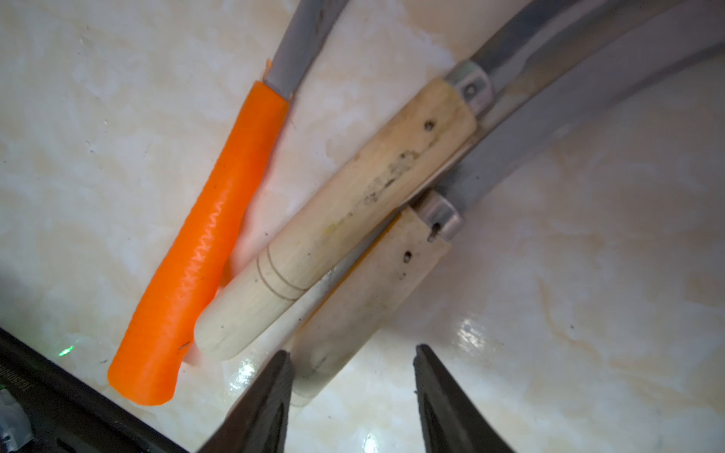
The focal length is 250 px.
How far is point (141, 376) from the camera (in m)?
0.114
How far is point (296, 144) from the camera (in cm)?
10.5
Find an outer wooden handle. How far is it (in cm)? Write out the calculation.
Location: (364, 282)
Edge pixels: (294, 378), (430, 227)
Apparent size = sqrt((430 - 294)^2 + (378 - 227)^2) = 203 px
Actual size: about 7.2 cm
Distance = focal length * actual size / apparent size = 250 * 7.2 / 203 = 8.9 cm
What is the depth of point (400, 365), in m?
0.115
